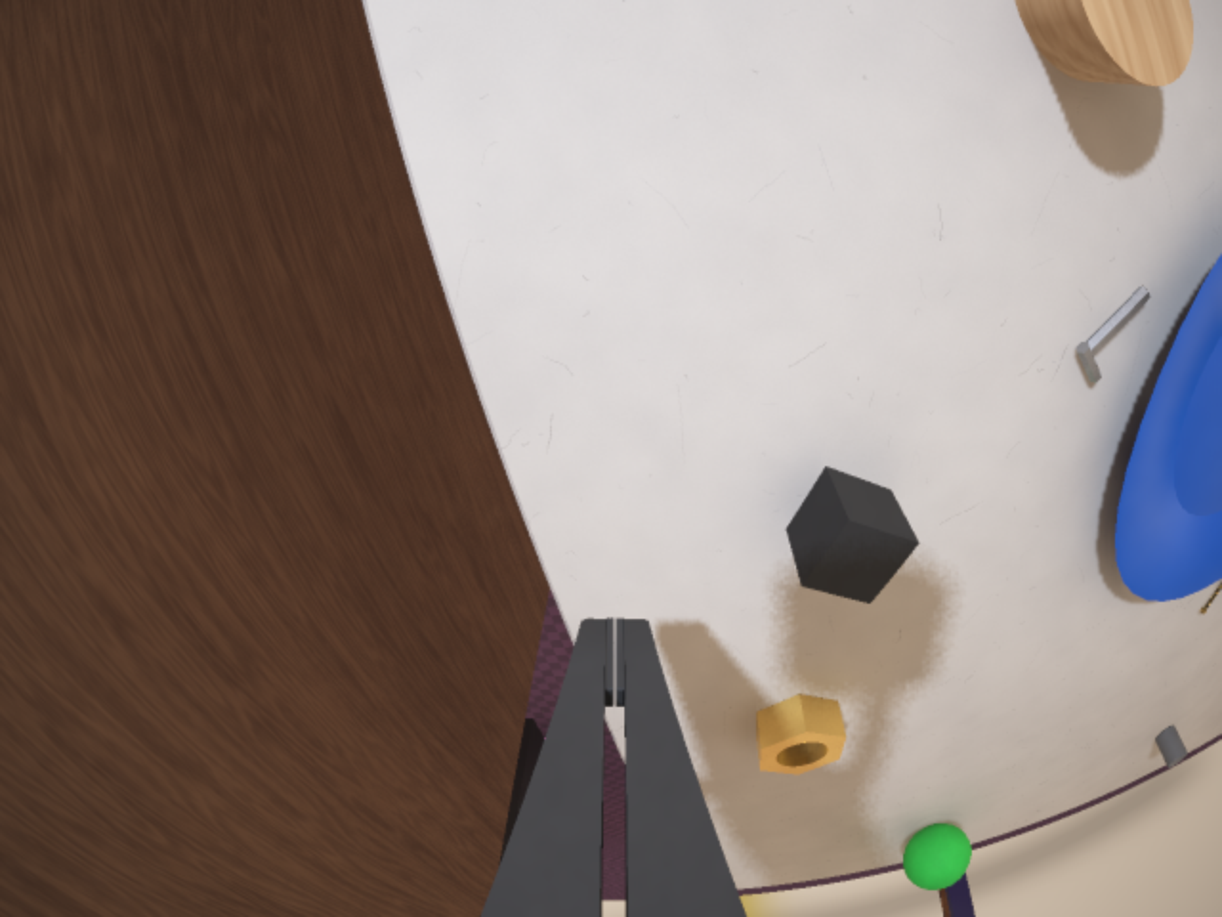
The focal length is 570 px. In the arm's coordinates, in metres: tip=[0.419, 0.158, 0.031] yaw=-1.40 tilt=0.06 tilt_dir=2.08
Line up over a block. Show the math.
Block: pixel (848, 537)
Going straight down, the gripper lands at: (622, 520)
Offset right in the image ≈ 0.063 m
Offset up in the image ≈ 0.017 m (measured in the arm's xy plane; from this camera angle, the point appears below the landing spot)
Image right, in the arm's axes = (cos(yaw), sin(yaw)) = (cos(-1.40), sin(-1.40)) = (0.170, -0.985)
Image up, in the arm's axes = (-sin(yaw), cos(yaw)) = (0.985, 0.170)
Move = offset right * image right + offset up * image up = 0.063 * (0.170, -0.985) + 0.017 * (0.985, 0.170) = (0.027, -0.059) m
Goal = tip + move = (0.419, 0.158) + (0.027, -0.059) = (0.446, 0.099) m
Length of the move = sqrt(0.027^2 + (-0.059)^2) = 0.065 m
Lined up to begin with (within 0.02 m)? 0.065 >= 0.02, so no
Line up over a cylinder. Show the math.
Cylinder: pixel (1089, 52)
Going straight down, the gripper lands at: (622, 520)
Offset right in the image ≈ 0.110 m
Offset up in the image ≈ 0.151 m
Image right, in the arm's axes = (cos(yaw), sin(yaw)) = (cos(-1.40), sin(-1.40)) = (0.170, -0.985)
Image up, in the arm's axes = (-sin(yaw), cos(yaw)) = (0.985, 0.170)
Move = offset right * image right + offset up * image up = 0.110 * (0.170, -0.985) + 0.151 * (0.985, 0.170) = (0.167, -0.083) m
Goal = tip + move = (0.419, 0.158) + (0.167, -0.083) = (0.586, 0.075) m
Length of the move = sqrt(0.167^2 + (-0.083)^2) = 0.186 m
Lined up to begin with (within 0.02 m)? 0.186 >= 0.02, so no
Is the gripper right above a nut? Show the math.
Nut: pixel (799, 726)
Going straight down, the gripper lands at: (622, 520)
Offset right in the image ≈ 0.077 m
Offset up in the image ≈ -0.100 m
Image right, in the arm's axes = (cos(yaw), sin(yaw)) = (cos(-1.40), sin(-1.40)) = (0.170, -0.985)
Image up, in the arm's axes = (-sin(yaw), cos(yaw)) = (0.985, 0.170)
Move = offset right * image right + offset up * image up = 0.077 * (0.170, -0.985) + (-0.100) * (0.985, 0.170) = (-0.085, -0.093) m
Goal = tip + move = (0.419, 0.158) + (-0.085, -0.093) = (0.334, 0.065) m
Length of the move = sqrt((-0.085)^2 + (-0.093)^2) = 0.126 m
Lined up (within 0.02 m)? 0.126 >= 0.02, so no
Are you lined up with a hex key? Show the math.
Hex key: pixel (1110, 331)
Going straight down, the gripper lands at: (622, 520)
Offset right in the image ≈ 0.151 m
Offset up in the image ≈ 0.077 m
Image right, in the arm's axes = (cos(yaw), sin(yaw)) = (cos(-1.40), sin(-1.40)) = (0.170, -0.985)
Image up, in the arm's axes = (-sin(yaw), cos(yaw)) = (0.985, 0.170)
Move = offset right * image right + offset up * image up = 0.151 * (0.170, -0.985) + 0.077 * (0.985, 0.170) = (0.102, -0.136) m
Goal = tip + move = (0.419, 0.158) + (0.102, -0.136) = (0.521, 0.022) m
Length of the move = sqrt(0.102^2 + (-0.136)^2) = 0.170 m
Lined up (within 0.02 m)? 0.170 >= 0.02, so no
